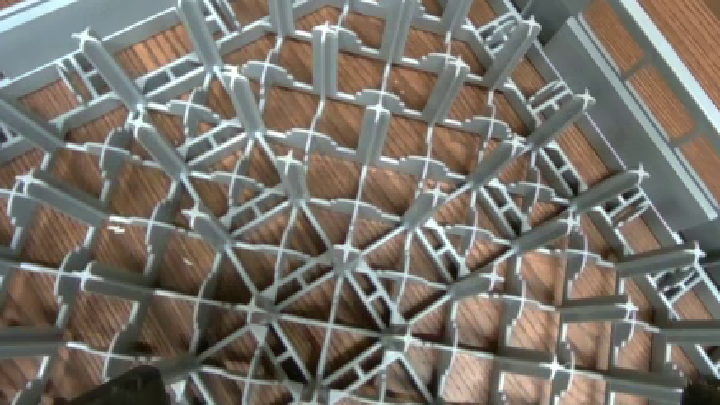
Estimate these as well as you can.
(1) The spot at (714, 232) to the square grey lattice dish rack at (391, 241), how far, in cm? Answer in a sentence.
Solution: The real-world distance between the spot at (714, 232) and the square grey lattice dish rack at (391, 241) is approximately 21.2 cm.
(2) Estimate the camera's range to the square grey lattice dish rack at (391, 241). (in cm) Answer in a sentence.
Solution: The camera sees the square grey lattice dish rack at (391, 241) at a depth of 35.0 cm.
(3) Where along the depth axis is the spot at (523, 339), counting from the camera, in cm? Answer in a sentence.
Solution: Looking through the camera, the spot at (523, 339) is about 34.3 cm away.
(4) distance the spot at (552, 382) and the spot at (424, 163)
(in cm) Answer in a sentence.
Solution: In the real scene, the spot at (552, 382) and the spot at (424, 163) are separated by 16.7 cm, point to point.
(5) How far is the spot at (709, 178) from me, looking through this camera, in cm? Answer in a sentence.
Solution: The spot at (709, 178) appears at a camera distance of 32.1 cm.
(6) What's the as-the-crow-flies distance from the spot at (523, 339) to the spot at (709, 178), in cm? Answer in a sentence.
Solution: The spot at (523, 339) and the spot at (709, 178) sit about 16.1 cm from each other.
